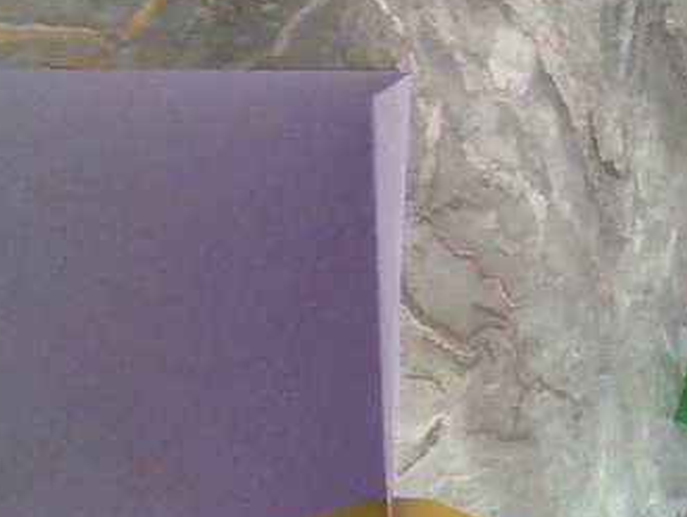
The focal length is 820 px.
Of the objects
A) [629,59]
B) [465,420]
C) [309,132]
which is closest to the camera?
[309,132]

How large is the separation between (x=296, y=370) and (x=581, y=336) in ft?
0.608

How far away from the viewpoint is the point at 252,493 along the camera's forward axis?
0.096 meters

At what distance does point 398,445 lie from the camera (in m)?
0.176

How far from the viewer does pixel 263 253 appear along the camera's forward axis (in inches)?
3.47

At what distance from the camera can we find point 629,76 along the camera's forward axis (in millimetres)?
256

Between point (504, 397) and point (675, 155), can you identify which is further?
point (675, 155)

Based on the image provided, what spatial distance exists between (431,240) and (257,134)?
0.304 feet

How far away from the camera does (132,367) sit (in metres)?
0.091

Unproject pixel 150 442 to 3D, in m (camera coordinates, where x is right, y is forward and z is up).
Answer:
(-0.022, 0.093, -0.021)

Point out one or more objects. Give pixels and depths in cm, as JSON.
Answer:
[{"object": "lilac paper sheet", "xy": [119, 365], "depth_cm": 9.1}]

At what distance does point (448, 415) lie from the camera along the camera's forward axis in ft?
0.629

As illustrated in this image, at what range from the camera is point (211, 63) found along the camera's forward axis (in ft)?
0.381

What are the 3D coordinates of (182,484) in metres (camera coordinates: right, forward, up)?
(-0.018, 0.095, -0.026)

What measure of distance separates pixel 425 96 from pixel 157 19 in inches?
2.72

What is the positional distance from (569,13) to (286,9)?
0.372 ft

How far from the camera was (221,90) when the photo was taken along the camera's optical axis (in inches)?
3.29

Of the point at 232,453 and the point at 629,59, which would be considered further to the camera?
the point at 629,59
